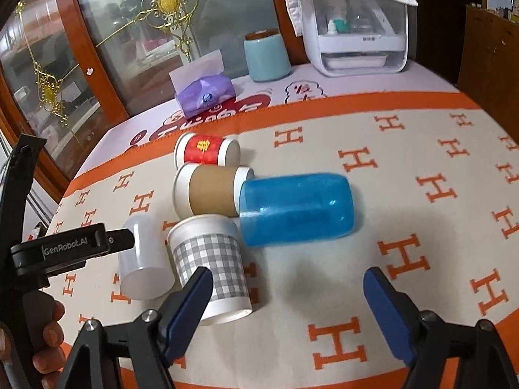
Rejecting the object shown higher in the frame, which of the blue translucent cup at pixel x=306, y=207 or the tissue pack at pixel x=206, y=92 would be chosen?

The blue translucent cup.

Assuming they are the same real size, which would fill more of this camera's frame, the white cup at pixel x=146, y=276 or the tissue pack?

The white cup.

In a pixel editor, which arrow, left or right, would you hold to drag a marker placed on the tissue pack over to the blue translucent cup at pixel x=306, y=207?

Right.

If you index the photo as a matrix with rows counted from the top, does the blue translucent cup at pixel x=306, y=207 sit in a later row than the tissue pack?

Yes.

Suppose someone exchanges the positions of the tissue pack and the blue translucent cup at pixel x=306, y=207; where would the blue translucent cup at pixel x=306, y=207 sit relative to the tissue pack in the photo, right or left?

Left.

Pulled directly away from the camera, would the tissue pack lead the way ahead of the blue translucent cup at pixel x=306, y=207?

Yes.

